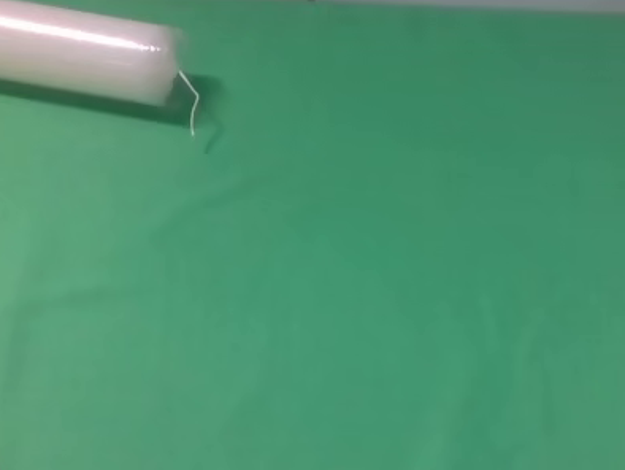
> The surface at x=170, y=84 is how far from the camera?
59.0 centimeters
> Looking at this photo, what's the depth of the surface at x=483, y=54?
65.8 centimeters
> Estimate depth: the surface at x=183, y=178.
56.3 centimeters
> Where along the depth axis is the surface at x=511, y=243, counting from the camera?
53.2 centimeters
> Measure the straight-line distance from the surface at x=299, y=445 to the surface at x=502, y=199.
20.3 centimeters
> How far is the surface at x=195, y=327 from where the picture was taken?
48.6 centimeters
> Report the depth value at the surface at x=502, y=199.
55.7 centimeters
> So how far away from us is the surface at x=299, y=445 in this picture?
43.9 centimeters
